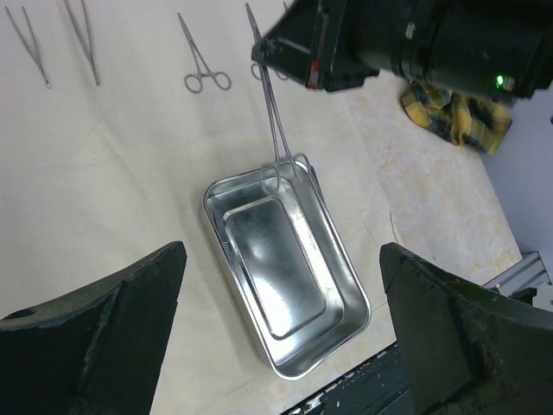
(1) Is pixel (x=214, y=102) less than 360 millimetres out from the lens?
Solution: no
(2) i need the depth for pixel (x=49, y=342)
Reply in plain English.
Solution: I'd estimate 64 millimetres.
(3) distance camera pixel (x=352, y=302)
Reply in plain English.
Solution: It's about 456 millimetres away.
